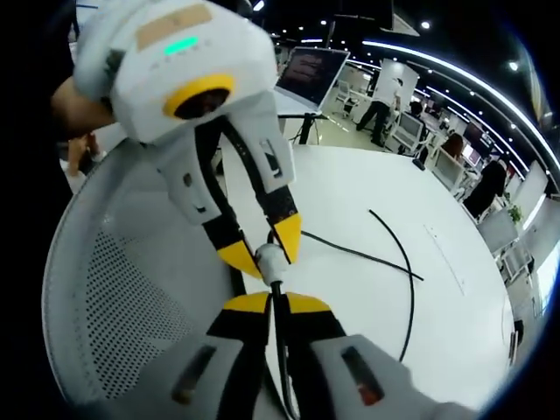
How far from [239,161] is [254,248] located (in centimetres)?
28.9

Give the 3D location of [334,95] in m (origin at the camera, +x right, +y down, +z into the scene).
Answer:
(1.376, -2.894, 3.799)

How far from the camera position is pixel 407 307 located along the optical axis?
0.275 m

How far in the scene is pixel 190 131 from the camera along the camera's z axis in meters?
0.085

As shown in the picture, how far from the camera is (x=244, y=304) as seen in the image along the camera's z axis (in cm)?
8.8

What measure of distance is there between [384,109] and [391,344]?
12.028 feet

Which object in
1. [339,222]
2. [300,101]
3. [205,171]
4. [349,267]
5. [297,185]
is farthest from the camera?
[300,101]

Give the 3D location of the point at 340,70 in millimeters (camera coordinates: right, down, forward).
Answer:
(187, -432, 419)

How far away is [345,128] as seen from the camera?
129.85 inches

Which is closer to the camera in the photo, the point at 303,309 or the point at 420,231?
the point at 303,309

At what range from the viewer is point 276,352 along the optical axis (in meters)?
0.209

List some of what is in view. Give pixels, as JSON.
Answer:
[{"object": "small white cable gland", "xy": [269, 259]}]

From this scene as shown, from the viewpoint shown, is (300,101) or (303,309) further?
(300,101)

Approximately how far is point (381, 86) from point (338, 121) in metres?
1.314

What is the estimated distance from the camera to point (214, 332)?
6.0 centimetres

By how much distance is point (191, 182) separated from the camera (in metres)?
0.099

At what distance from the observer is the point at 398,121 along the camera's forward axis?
2.130 m

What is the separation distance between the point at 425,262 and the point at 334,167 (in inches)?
16.19
